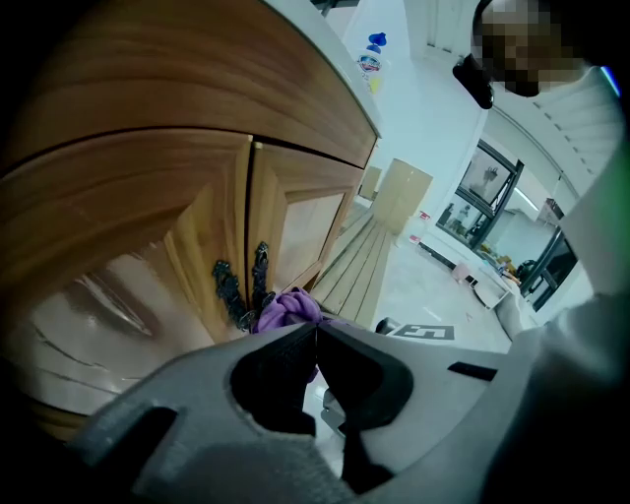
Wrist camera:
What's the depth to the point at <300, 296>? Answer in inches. Estimated at 7.5 in.
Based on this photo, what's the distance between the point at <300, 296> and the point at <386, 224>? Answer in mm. Roughly 2292 mm.
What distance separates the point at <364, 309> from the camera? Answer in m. About 0.745 m from the camera.
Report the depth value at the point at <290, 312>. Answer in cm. About 18.0 cm.
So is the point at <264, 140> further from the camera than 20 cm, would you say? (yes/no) no
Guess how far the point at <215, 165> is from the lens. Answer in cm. 6.0 cm.
